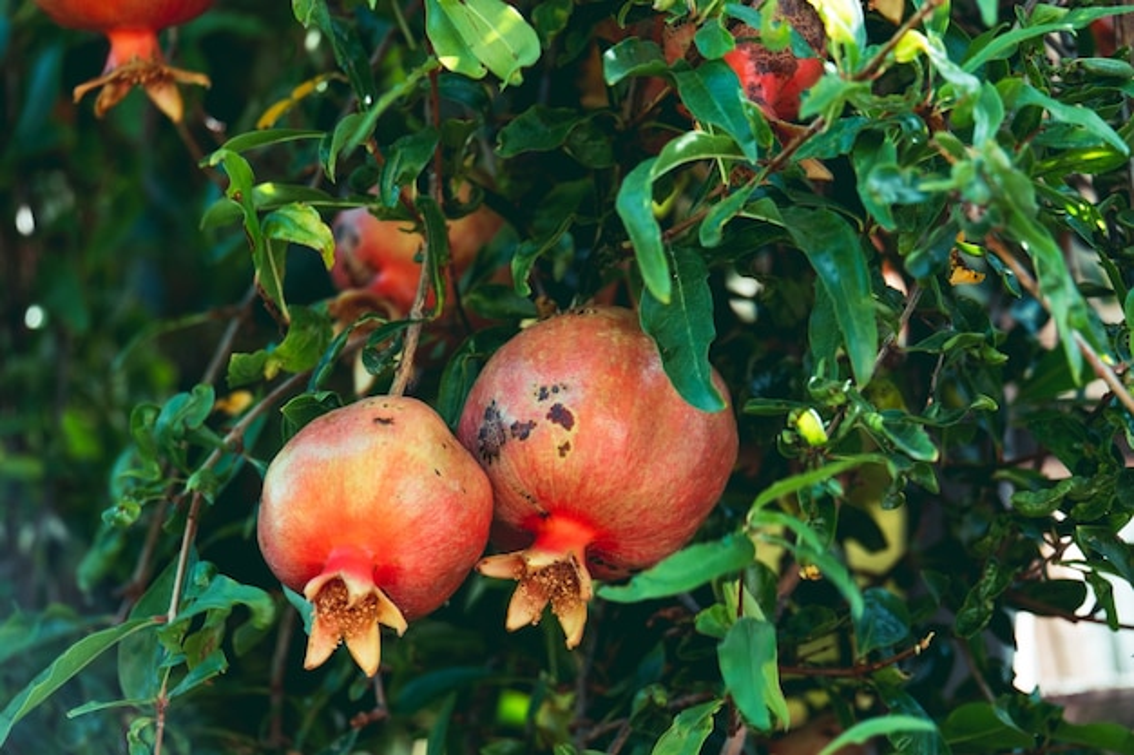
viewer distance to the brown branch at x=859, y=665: 29.9 in
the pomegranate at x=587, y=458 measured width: 3.1 in
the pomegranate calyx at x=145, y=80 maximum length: 1.9 in
